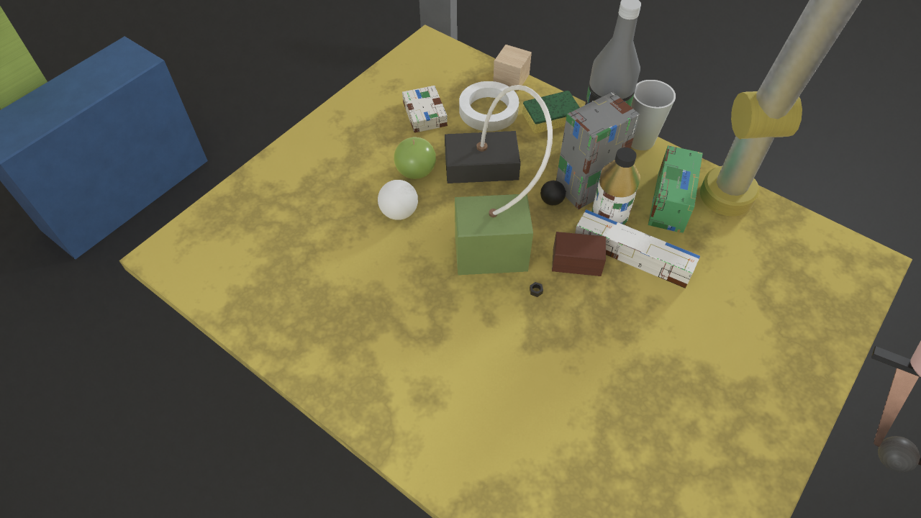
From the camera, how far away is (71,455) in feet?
5.679

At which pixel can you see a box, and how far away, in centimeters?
[640, 249], 107.0 centimeters

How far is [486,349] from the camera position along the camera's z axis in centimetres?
101.7

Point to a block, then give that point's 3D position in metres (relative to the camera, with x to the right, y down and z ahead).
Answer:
[578, 254], at (0.183, -0.007, 1.059)

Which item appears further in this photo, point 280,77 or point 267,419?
point 280,77

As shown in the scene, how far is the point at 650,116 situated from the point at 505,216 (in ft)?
1.136

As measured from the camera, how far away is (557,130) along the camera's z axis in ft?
4.213

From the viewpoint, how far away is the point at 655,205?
110.9 centimetres

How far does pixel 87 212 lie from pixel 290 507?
42.53 inches

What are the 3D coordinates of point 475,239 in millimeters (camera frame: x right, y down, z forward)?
(23, -29, 1017)

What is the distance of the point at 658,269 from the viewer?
107.6cm

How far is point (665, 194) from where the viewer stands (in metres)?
1.099

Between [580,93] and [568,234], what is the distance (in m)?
1.569

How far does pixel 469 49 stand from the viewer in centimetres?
142.4

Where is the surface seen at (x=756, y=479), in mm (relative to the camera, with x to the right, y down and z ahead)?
(390, 291, 904)

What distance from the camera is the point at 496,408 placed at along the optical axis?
962 mm

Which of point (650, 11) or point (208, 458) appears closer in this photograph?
point (208, 458)

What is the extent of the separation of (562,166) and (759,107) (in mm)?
312

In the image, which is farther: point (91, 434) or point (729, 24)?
point (729, 24)
